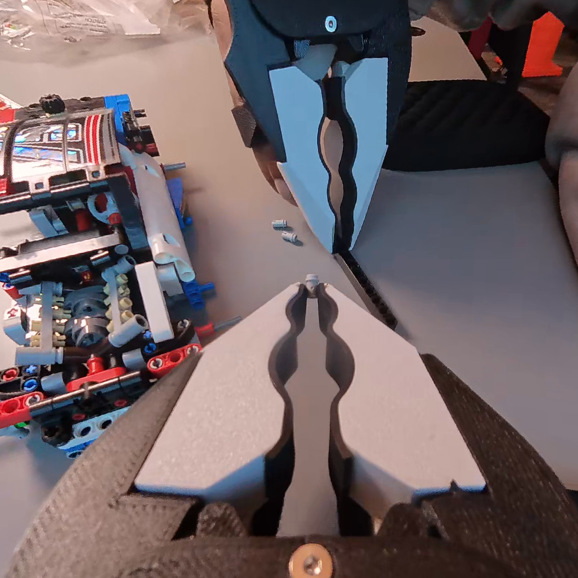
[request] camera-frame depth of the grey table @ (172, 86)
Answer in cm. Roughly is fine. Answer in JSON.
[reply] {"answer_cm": 41}
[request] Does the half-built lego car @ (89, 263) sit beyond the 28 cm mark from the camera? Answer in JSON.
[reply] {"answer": false}
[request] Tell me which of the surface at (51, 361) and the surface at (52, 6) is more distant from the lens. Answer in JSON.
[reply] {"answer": "surface at (52, 6)"}
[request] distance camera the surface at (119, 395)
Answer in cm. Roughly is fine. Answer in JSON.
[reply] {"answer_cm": 15}
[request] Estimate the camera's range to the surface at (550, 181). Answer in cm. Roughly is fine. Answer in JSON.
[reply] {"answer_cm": 29}
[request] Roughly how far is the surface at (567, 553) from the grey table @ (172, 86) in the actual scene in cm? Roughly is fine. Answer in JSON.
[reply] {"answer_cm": 46}
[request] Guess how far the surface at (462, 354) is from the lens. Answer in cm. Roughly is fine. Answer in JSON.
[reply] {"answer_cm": 19}
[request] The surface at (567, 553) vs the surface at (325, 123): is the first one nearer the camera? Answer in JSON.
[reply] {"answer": true}
